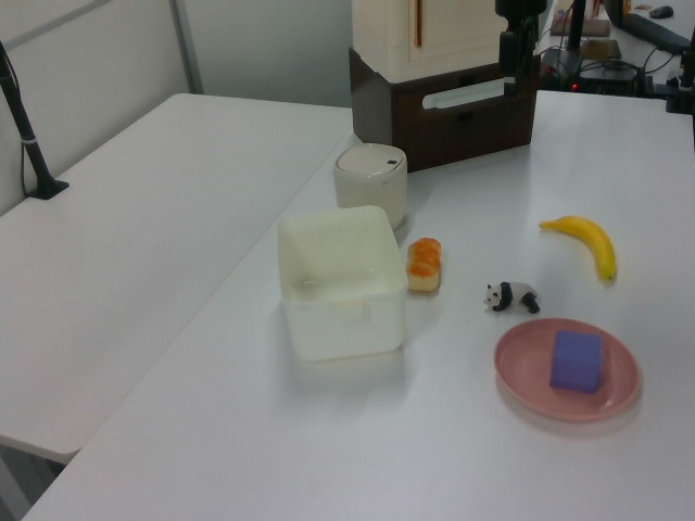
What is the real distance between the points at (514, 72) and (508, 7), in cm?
9.2
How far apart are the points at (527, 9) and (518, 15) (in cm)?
1.4
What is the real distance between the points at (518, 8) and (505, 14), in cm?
2.2
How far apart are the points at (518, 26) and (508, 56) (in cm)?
4.7
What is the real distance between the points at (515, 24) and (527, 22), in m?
0.035
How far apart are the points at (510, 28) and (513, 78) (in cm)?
7.1
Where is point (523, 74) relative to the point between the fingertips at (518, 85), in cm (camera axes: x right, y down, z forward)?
1.7, -2.6, 3.0
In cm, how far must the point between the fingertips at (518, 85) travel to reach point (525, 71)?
4.4
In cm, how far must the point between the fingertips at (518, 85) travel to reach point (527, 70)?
4.4
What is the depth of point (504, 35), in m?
0.950
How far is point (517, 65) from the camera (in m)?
0.972
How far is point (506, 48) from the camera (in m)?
0.957
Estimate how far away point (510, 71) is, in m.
0.969
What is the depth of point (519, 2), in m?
0.943
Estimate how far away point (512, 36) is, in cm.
94.5
